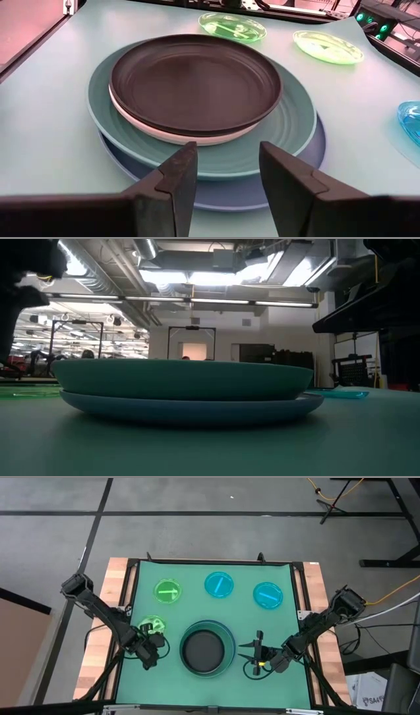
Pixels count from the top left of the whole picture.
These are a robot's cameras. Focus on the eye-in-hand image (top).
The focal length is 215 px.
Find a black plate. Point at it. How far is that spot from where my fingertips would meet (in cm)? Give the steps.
Where the fingertips would meet: pixel (231, 156), depth ≈ 10.9 cm
Black plate: pixel (194, 82), depth ≈ 27.5 cm
Ahead = object depth − fingertip depth = 27.5 − 10.9 = 16.6 cm
Right of the fingertips ≈ -3.0 cm
Down from the fingertips ≈ -6.6 cm
Total distance = √(ahead² + right² + down²) = √(16.6² + (-3.0)² + (-6.6)²) = 18.1 cm
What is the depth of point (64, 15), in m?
0.441
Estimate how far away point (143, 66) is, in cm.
26.7
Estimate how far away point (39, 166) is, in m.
0.197
